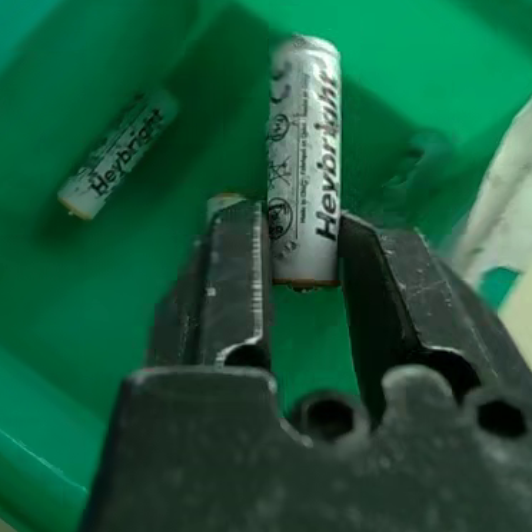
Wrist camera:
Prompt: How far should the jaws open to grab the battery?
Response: I'd put it at 0.6 inches.

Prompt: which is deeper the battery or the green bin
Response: The green bin is the farther one.

